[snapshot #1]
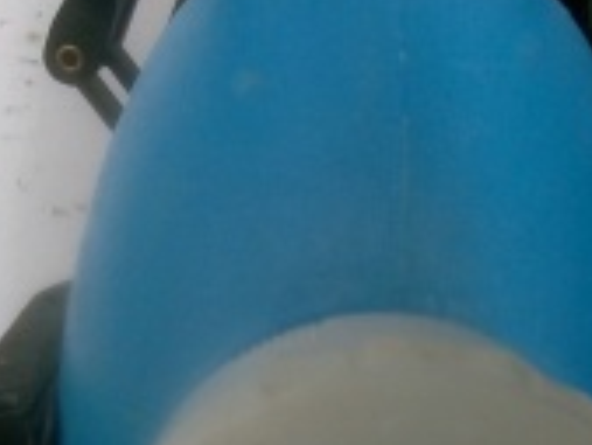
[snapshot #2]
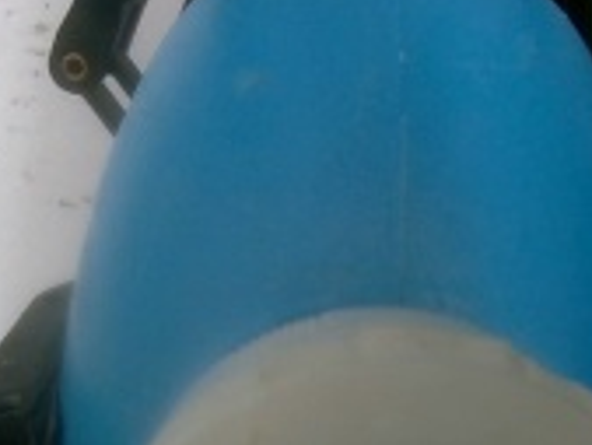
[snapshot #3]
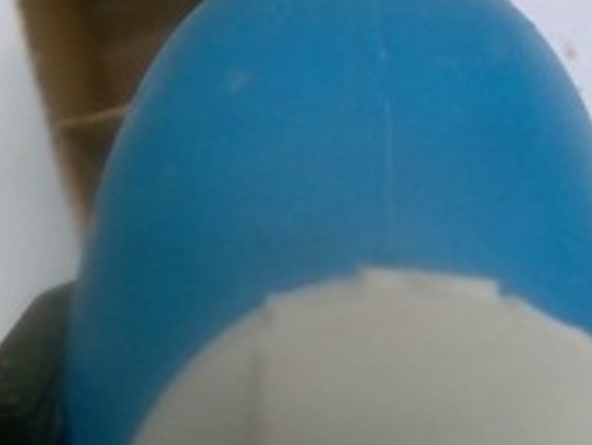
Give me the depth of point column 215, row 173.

7.1 centimetres

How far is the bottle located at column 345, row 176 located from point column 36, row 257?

44.2 centimetres

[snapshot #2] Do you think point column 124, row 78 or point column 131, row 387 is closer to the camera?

point column 131, row 387

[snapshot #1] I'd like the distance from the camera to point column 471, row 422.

6.1 centimetres

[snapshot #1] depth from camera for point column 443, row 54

8.8 centimetres

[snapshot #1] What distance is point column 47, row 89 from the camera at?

33.4 centimetres

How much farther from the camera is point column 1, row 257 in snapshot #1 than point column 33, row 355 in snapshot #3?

25.7 centimetres

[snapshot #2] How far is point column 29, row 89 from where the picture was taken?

33.3 centimetres

